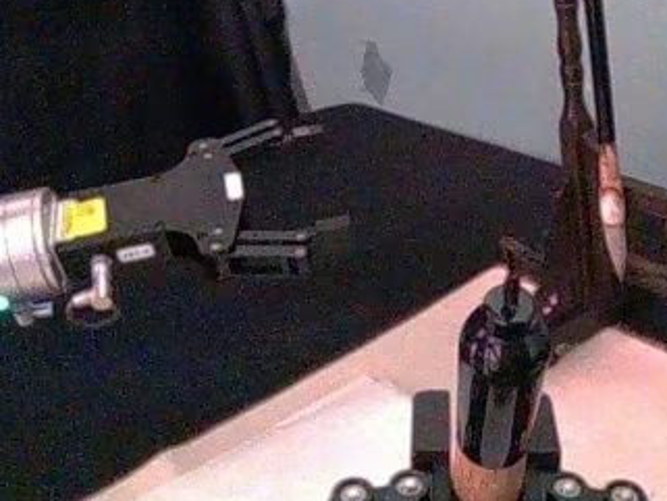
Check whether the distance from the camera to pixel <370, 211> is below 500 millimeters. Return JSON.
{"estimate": false}
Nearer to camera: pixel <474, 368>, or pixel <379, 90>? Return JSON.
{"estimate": "pixel <474, 368>"}
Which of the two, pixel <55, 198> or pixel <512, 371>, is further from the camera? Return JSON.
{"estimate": "pixel <55, 198>"}
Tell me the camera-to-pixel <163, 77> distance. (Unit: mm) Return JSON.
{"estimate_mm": 1045}
